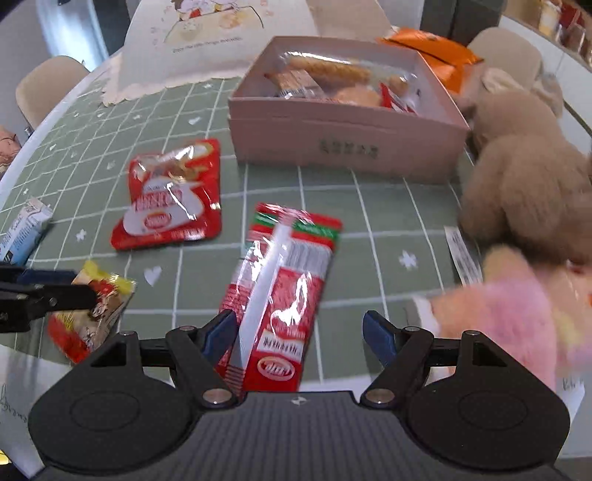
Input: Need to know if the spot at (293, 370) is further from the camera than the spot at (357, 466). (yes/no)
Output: yes
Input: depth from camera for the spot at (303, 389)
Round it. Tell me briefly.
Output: The camera is separated from the spot at (303, 389) by 15cm.
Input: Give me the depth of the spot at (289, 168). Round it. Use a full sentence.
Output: The estimated depth of the spot at (289, 168) from the camera is 24cm.
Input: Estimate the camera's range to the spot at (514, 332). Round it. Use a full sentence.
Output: The distance between the camera and the spot at (514, 332) comes out to 11cm.
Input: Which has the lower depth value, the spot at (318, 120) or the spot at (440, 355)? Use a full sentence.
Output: In this photo, of the spot at (318, 120) and the spot at (440, 355), the one closer to the camera is the spot at (440, 355).
